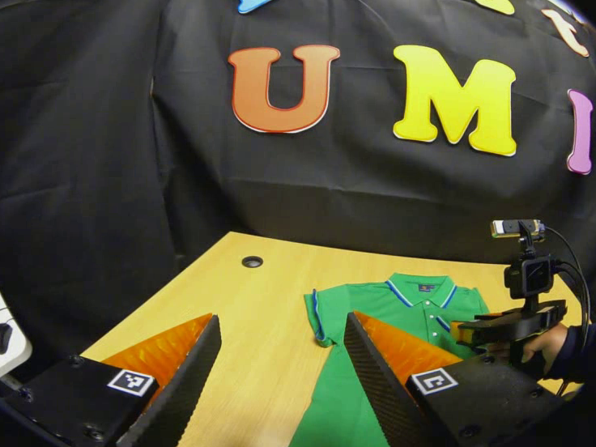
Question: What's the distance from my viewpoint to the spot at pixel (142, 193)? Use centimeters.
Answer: 66.4 centimeters

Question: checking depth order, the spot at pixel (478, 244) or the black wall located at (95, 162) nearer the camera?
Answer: the black wall located at (95, 162)

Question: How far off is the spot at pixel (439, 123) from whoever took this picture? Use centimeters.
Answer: 52.2 centimeters

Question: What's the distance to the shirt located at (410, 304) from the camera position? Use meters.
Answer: 0.465 meters

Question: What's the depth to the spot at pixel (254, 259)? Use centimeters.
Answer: 61.2 centimeters

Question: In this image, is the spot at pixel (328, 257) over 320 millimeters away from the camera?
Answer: yes

